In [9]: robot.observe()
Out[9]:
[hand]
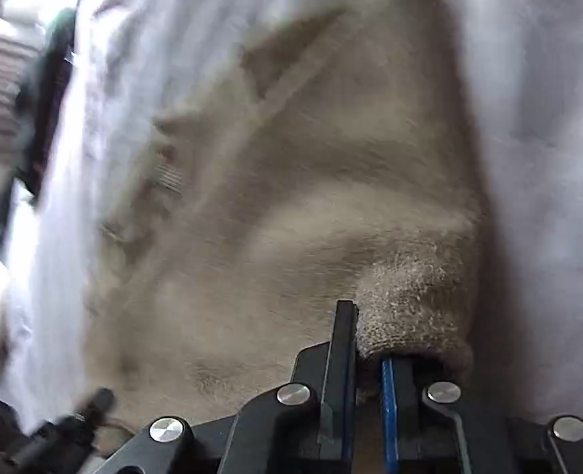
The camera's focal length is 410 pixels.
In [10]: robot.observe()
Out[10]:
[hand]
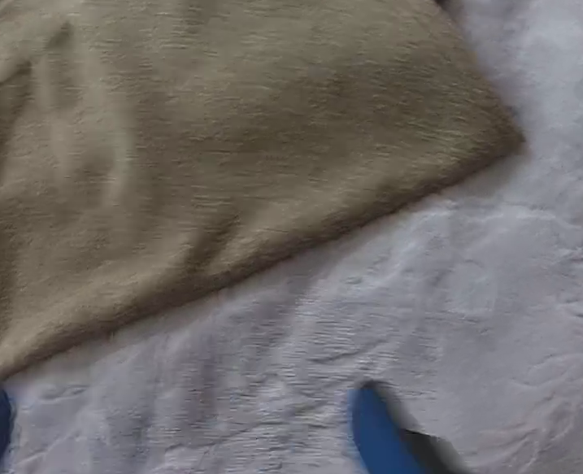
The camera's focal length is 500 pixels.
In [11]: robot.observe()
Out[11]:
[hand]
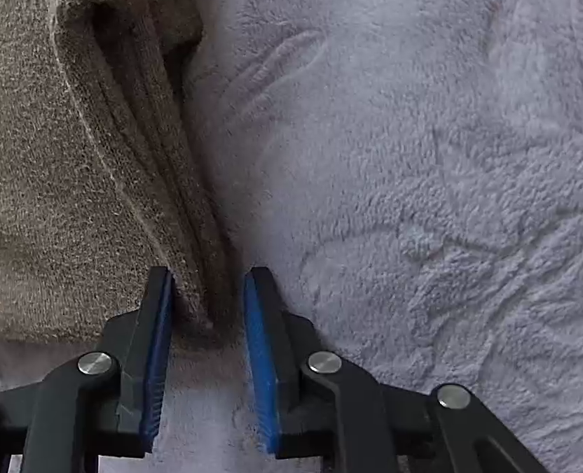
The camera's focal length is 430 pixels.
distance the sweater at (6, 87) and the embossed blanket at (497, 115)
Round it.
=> About 17 centimeters apart.
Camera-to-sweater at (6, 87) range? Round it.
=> The camera is 13 centimeters from the sweater at (6, 87).
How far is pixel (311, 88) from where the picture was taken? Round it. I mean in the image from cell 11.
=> The depth is 11 centimeters.
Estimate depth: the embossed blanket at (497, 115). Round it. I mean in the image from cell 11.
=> About 9 centimeters from the camera.
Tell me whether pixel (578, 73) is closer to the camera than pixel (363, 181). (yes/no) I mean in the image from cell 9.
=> yes
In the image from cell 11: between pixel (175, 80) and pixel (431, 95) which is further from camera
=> Pixel (175, 80) is further.
